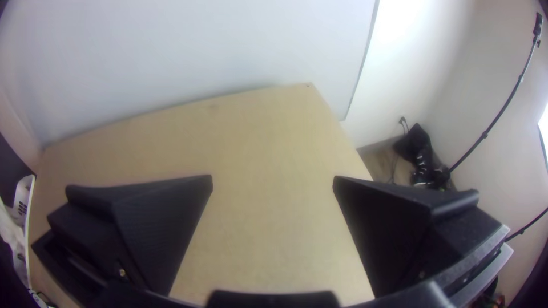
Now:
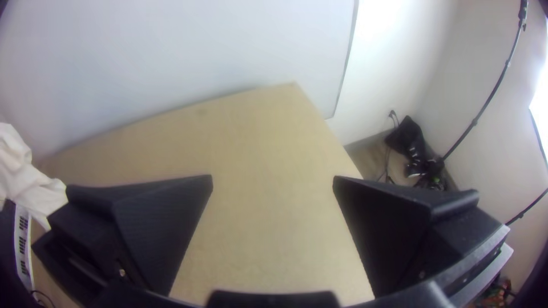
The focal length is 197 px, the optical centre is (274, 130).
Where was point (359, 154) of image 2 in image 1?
[368, 159]
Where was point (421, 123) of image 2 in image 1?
[430, 131]
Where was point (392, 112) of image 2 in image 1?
[402, 119]
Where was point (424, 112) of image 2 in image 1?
[435, 120]
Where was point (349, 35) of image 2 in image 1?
[366, 37]
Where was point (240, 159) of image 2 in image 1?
[250, 159]
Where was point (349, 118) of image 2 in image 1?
[360, 122]
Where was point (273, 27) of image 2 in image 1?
[291, 24]
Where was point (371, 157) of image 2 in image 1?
[379, 162]
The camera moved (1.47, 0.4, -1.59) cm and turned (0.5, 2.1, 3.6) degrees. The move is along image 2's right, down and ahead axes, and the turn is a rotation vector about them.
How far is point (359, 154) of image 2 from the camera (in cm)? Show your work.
Same point in image 1: (368, 159)
Lens distortion: too large to triangulate
Depth by eye ≈ 144.6 cm
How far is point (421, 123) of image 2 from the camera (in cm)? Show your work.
Same point in image 1: (430, 131)
Lens distortion: too large to triangulate
Depth by eye ≈ 135.4 cm
